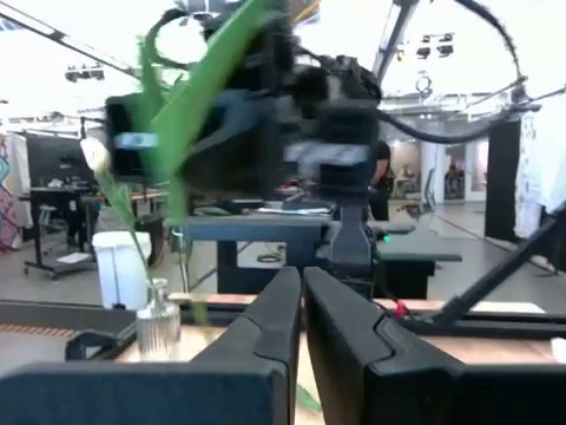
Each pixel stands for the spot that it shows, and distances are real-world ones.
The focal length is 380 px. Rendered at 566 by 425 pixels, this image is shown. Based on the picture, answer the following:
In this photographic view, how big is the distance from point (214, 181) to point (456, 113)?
530.2 cm

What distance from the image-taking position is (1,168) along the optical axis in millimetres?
4714

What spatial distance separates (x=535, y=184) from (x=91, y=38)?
4679mm

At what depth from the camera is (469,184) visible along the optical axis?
17.056 feet

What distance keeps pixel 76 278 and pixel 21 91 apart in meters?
2.77

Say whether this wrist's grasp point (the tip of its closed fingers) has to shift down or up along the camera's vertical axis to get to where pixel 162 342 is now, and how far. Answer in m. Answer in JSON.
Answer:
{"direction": "down", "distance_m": 0.156}

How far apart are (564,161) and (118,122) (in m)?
4.30

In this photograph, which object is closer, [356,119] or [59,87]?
[356,119]

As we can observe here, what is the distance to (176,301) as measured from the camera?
750mm

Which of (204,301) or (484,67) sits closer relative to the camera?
(204,301)

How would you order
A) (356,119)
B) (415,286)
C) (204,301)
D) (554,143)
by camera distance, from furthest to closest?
(554,143), (415,286), (204,301), (356,119)

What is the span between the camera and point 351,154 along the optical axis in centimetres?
24.3

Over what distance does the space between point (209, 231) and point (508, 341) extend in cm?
72.0

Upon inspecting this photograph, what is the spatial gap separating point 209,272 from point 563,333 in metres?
3.63

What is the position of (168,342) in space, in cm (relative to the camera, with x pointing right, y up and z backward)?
(-15.7, -17.7, -51.0)

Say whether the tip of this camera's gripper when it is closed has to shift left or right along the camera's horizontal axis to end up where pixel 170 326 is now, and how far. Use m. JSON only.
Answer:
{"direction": "left", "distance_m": 0.159}

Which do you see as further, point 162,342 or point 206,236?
point 206,236

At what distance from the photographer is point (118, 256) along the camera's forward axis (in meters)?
2.96

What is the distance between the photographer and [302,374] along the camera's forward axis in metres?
0.51

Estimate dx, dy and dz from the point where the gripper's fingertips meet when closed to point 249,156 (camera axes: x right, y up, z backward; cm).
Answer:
(-2.5, 5.1, -10.4)

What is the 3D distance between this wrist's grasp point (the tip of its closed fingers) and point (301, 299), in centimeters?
2.3

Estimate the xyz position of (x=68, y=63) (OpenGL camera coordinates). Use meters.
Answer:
(-2.749, 1.912, -4.764)

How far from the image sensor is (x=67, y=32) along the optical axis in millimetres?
3422

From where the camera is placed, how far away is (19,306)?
3074 mm

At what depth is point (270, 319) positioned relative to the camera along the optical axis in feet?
0.24

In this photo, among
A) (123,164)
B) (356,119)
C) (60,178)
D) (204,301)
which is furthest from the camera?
(60,178)

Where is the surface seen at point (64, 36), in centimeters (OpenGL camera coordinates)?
(-202.7, 163.1, -343.4)
